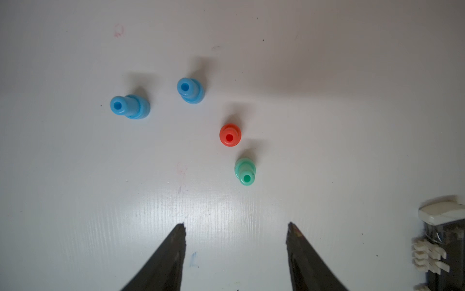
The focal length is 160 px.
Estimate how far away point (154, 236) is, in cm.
22.0
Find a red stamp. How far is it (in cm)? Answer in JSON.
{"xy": [230, 135], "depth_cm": 17.7}
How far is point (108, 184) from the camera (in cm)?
20.7
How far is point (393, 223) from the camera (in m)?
0.24
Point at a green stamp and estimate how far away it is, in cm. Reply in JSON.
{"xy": [245, 173], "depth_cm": 17.6}
